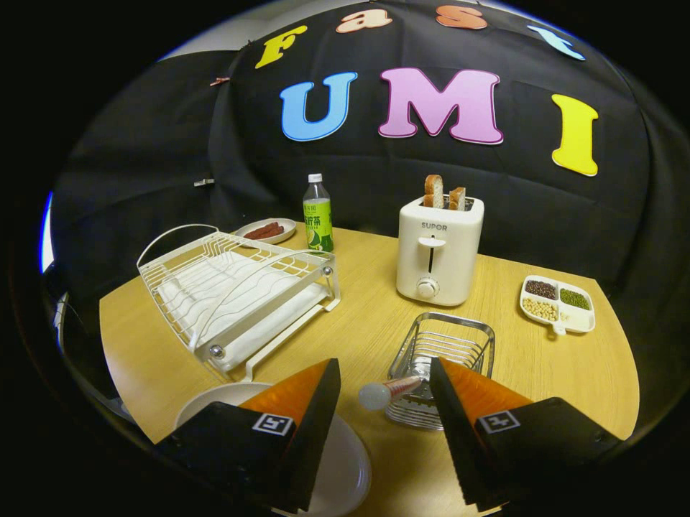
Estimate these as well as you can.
**Question:** Compute the norm of the vector from the white toaster near (435, 251) to the green bottle near (318, 216). No need to be exact.
**Answer:** The distance is about 27 centimetres.

**Question:** From where this photo was taken, how far away is the white dish rack near (239, 294)? No need to be exact.
**Answer:** The white dish rack near (239, 294) sits about 41 centimetres away.

**Question:** Work out which of the green bottle near (318, 216) and the white toaster near (435, 251) is closer to the camera.
**Answer:** Looks like the white toaster.

**Question:** Order the surface at (393, 132) and the surface at (466, 320) by distance to the camera: which is closest?
**Answer:** Pretty sure it's the surface at (466, 320).

**Question:** I want the one farther from the camera, the surface at (245, 415) or the surface at (481, 327).
**Answer:** The surface at (481, 327) is farther.

**Question:** Of the surface at (471, 355) and the surface at (367, 259), which is a longer way from the camera?
**Answer:** It's the surface at (367, 259).

